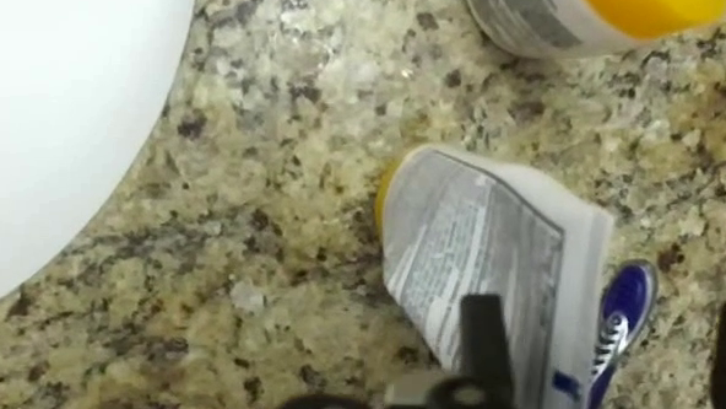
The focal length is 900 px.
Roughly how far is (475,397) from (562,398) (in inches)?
1.33

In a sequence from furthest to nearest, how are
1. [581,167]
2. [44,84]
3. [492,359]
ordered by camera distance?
[581,167]
[44,84]
[492,359]

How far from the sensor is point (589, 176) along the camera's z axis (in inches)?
12.10

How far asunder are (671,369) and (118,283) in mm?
195

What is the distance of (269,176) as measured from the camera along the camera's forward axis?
0.293 metres

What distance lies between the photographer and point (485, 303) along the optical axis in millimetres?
159

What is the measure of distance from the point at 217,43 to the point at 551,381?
0.174 m

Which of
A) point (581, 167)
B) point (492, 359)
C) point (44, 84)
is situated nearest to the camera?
point (492, 359)

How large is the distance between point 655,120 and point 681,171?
0.021 meters

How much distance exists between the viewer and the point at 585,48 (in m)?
0.233

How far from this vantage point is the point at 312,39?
29.0cm

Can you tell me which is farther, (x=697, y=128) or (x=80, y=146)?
(x=697, y=128)

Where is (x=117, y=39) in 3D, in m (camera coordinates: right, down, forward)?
(-0.073, -0.049, 0.285)

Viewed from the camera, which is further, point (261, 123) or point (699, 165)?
point (699, 165)

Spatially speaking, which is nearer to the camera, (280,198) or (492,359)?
(492,359)

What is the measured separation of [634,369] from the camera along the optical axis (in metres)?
0.318

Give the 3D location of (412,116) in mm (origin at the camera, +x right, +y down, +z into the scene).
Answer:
(17, -29, 296)

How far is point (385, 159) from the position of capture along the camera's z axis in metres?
0.297

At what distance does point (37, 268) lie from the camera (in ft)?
0.946

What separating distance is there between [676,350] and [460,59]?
0.436 ft

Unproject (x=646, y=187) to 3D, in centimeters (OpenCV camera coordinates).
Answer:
(10.1, -0.6, 31.1)

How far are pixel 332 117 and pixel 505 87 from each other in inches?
2.30

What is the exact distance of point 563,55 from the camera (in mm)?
256
